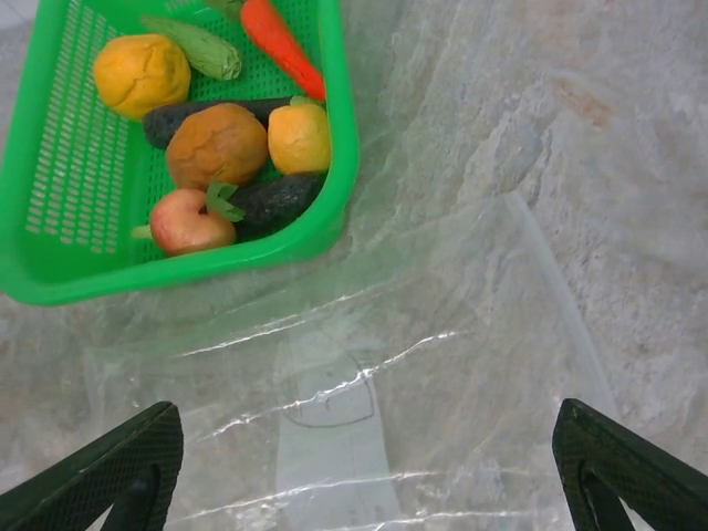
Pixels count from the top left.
| the red fruit ahead of fingertips along the tool axis | 198 mm |
| vertical error from the gripper axis to the yellow-orange ball, wrist view | up by 62 mm |
| hand-frame displacement to the orange carrot | left by 70 mm, up by 82 mm, forward by 341 mm |
| the yellow-orange ball approach depth from the jaw tips | 324 mm |
| lateral move to align with the red fruit | left by 120 mm |
